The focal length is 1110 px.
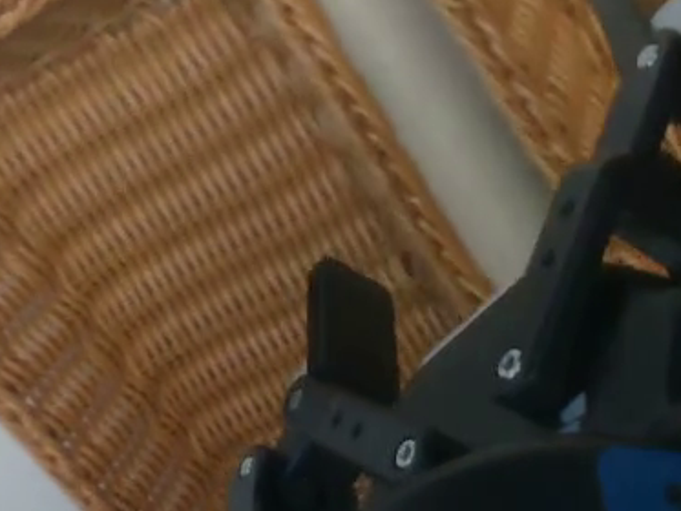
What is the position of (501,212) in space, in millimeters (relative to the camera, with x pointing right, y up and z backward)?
(65, 17, -452)

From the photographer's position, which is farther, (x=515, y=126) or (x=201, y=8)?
(x=201, y=8)

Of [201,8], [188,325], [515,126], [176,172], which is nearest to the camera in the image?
[515,126]

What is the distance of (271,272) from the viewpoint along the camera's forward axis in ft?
1.51

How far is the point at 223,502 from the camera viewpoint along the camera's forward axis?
51.0 centimetres

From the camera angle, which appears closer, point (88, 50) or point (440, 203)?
point (88, 50)

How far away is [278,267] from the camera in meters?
0.46

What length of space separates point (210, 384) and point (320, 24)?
0.19 metres

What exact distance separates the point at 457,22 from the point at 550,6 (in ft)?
0.17

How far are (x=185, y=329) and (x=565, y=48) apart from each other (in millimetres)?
198

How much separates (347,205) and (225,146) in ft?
0.17

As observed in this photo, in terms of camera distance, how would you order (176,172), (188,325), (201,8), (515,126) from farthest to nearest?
1. (188,325)
2. (176,172)
3. (201,8)
4. (515,126)

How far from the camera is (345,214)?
44.4 cm

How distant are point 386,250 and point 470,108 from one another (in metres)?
0.07

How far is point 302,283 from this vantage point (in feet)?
1.51

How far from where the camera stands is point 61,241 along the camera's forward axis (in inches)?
18.09

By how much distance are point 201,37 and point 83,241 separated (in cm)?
10.3

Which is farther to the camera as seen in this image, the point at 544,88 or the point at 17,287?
the point at 17,287

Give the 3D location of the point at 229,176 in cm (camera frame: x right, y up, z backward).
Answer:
(-4.4, 3.1, -43.9)

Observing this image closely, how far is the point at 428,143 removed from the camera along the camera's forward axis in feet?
1.44

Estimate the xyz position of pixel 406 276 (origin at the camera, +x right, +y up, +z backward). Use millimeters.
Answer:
(27, -9, -454)

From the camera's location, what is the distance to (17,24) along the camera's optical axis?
363 millimetres

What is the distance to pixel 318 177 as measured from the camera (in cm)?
43.7
